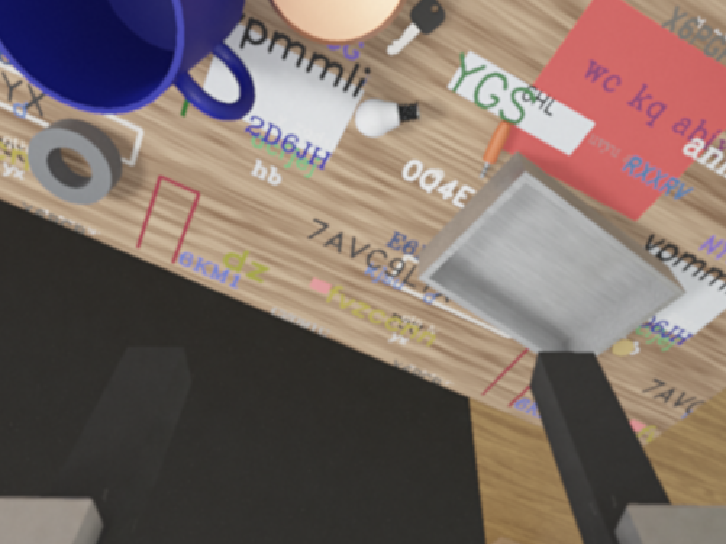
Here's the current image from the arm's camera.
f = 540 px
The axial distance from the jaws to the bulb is 25.6 cm.
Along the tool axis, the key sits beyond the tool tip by 27.0 cm.
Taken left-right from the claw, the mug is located 15.3 cm to the left.
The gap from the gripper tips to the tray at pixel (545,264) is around 34.2 cm.
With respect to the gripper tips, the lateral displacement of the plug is 8.8 cm to the right.
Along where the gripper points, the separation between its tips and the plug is 26.3 cm.
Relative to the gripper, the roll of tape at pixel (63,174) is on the left.
